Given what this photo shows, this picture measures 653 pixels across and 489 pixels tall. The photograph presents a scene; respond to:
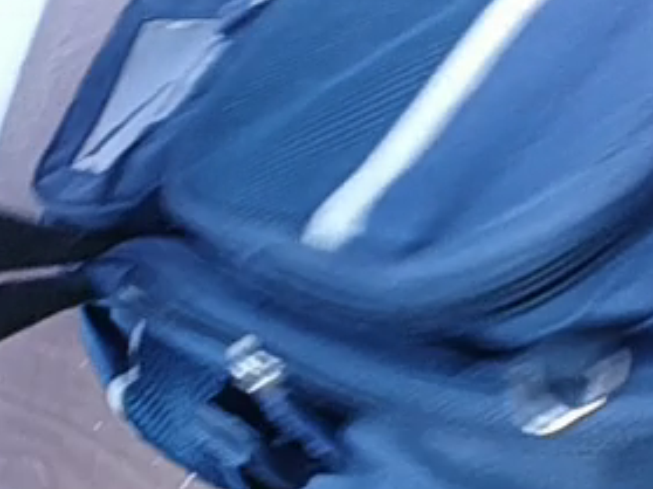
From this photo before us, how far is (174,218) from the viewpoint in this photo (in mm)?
203

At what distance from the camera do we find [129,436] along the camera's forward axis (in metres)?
0.407

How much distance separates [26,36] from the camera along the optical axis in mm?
806

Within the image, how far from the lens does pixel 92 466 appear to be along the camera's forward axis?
427mm

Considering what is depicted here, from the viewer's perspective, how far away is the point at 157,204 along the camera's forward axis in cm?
20.9

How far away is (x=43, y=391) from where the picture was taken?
0.502 m

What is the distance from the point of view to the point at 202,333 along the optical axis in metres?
0.187

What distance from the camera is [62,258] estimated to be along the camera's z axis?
0.221 m

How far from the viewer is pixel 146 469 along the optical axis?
38.7cm
